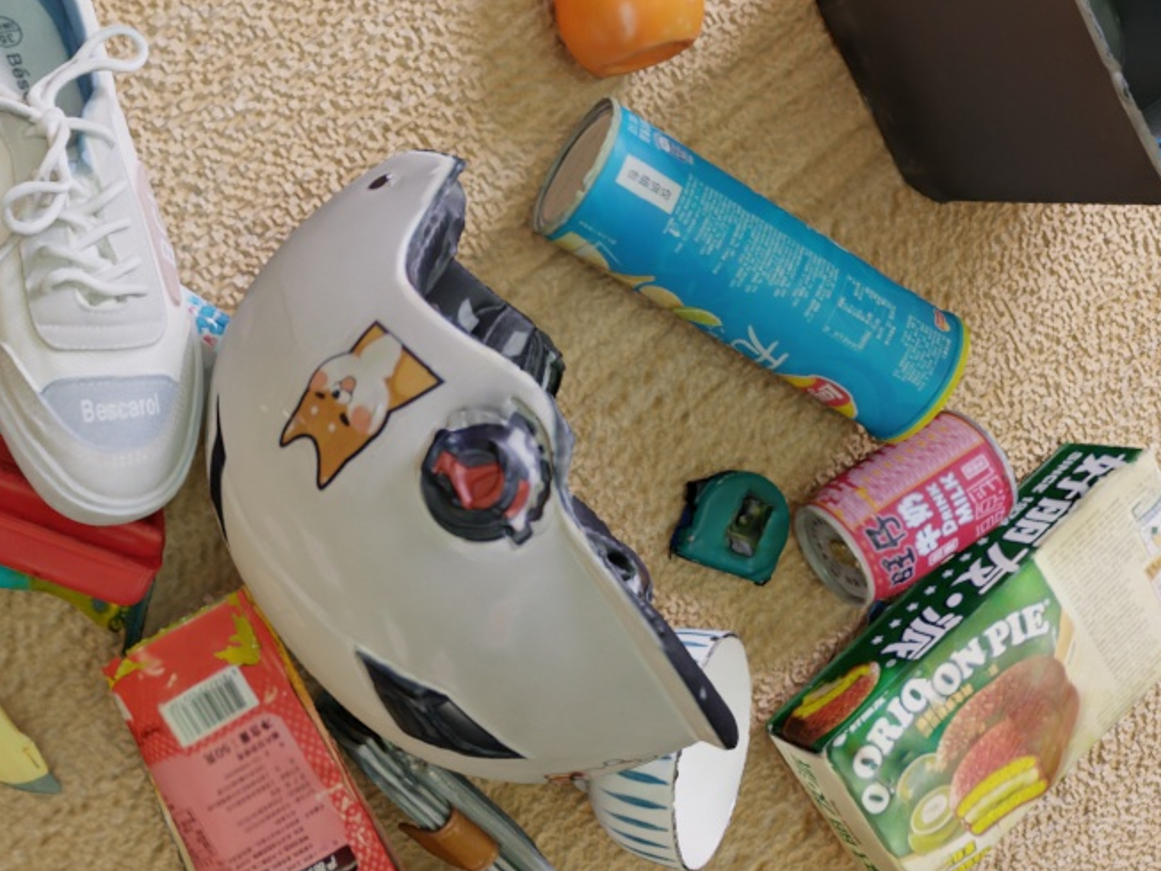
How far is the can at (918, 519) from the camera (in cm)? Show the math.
Opposite edges: (813, 571), (998, 445)
Actual size parallel to the image plane ~ 11.3 cm
Size in pixels = sqrt((998 - 813)**2 + (571 - 445)**2) = 224 px
Focal length ~ 1630 px
Depth = focal length * actual size / size in pixels = 1630 * 11.3 / 224 = 82.2 cm
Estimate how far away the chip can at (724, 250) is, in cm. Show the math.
Opposite edges: (558, 156), (951, 394)
Actual size parallel to the image plane ~ 21.7 cm
Size in pixels = sqrt((951 - 558)**2 + (394 - 156)**2) = 459 px
Depth = focal length * actual size / size in pixels = 1630 * 21.7 / 459 = 77.1 cm
